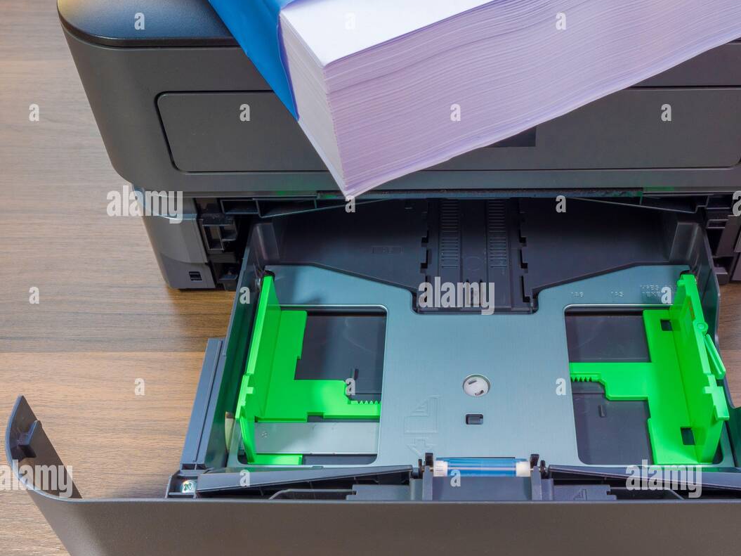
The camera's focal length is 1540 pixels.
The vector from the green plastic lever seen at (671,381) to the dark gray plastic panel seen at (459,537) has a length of 150 millimeters.
